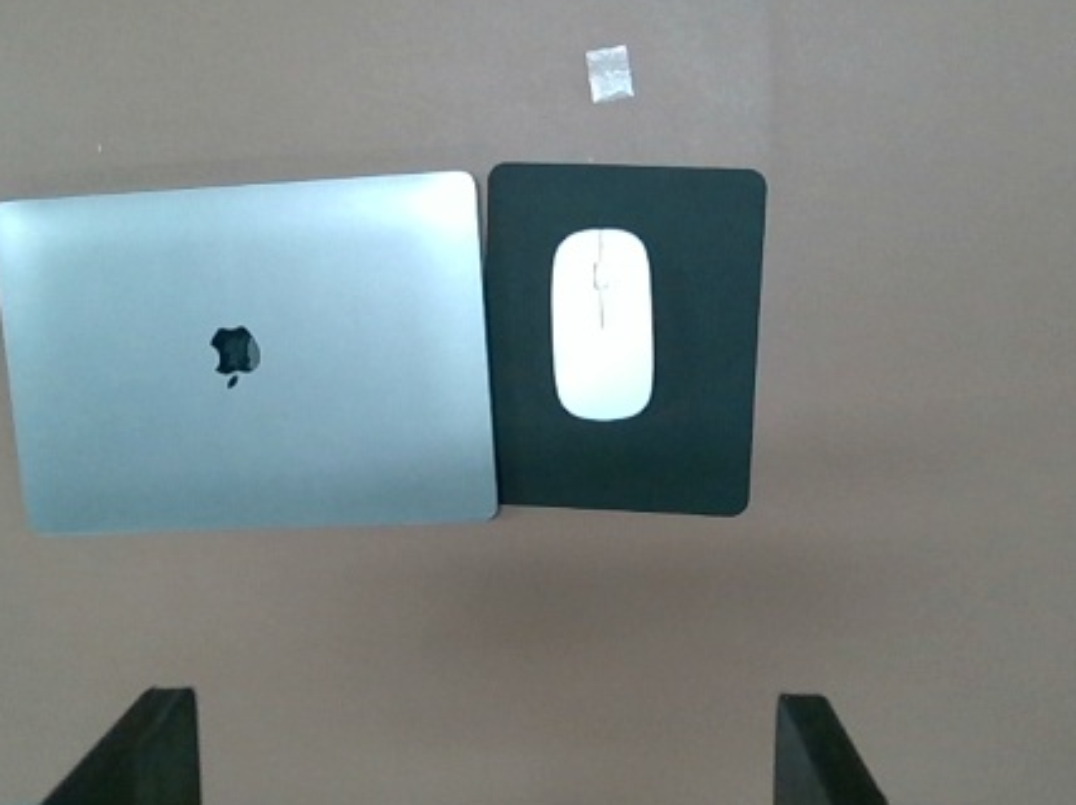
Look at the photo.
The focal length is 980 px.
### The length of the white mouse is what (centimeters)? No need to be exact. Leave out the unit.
11

